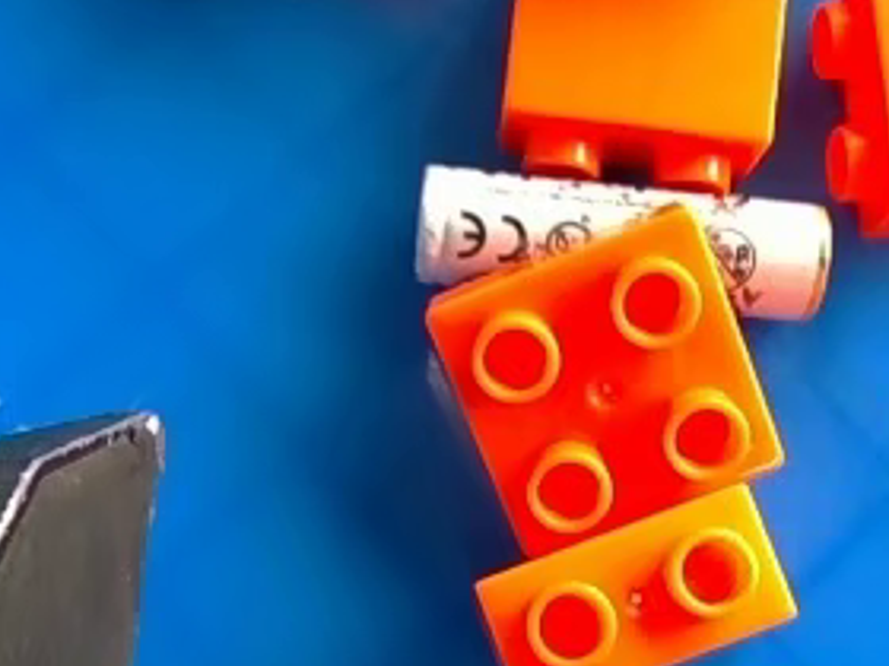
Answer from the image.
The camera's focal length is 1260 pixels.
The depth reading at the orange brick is fourteen centimetres.
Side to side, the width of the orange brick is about three centimetres.
